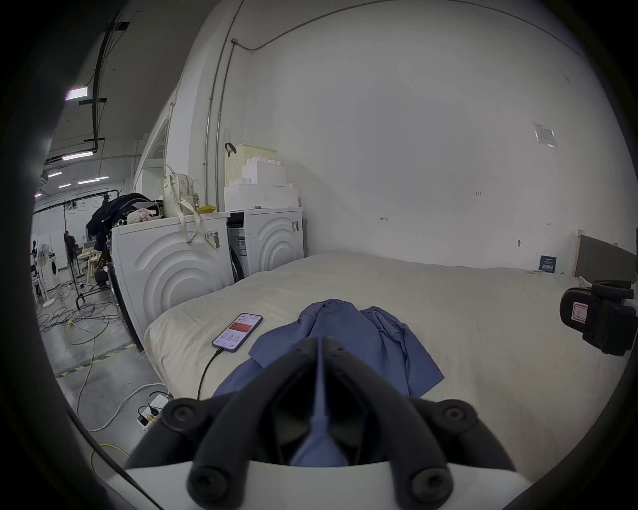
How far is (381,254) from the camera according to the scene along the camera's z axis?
1.287 meters

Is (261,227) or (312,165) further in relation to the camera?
(312,165)

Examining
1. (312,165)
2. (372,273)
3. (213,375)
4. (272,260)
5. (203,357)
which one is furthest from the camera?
(312,165)

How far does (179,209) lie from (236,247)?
393 mm

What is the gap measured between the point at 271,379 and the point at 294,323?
0.445m

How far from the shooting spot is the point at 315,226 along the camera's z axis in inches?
59.87

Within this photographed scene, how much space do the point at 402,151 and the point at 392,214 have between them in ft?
1.444

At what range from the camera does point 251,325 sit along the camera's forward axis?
489mm

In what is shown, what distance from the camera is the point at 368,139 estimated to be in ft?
3.753

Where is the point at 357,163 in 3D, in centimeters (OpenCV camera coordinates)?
(27.2, -65.9, 123.1)

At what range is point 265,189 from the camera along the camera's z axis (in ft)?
3.670

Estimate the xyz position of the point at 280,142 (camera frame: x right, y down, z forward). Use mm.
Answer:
(-356, -1051, 1517)

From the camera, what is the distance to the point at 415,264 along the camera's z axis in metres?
1.029

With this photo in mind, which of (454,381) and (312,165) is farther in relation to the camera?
(312,165)

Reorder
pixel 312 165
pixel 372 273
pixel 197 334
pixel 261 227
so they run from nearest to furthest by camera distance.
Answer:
1. pixel 197 334
2. pixel 372 273
3. pixel 261 227
4. pixel 312 165

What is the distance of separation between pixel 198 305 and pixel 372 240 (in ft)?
3.707

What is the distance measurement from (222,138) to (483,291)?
2.361 meters

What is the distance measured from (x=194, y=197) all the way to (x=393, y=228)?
122.2 cm

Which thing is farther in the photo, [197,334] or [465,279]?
[465,279]

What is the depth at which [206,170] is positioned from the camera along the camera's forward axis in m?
1.468

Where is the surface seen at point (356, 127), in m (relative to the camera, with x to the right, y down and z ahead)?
(0.269, -0.946, 1.158)

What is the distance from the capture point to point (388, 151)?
1097mm

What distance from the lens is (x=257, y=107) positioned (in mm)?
1560
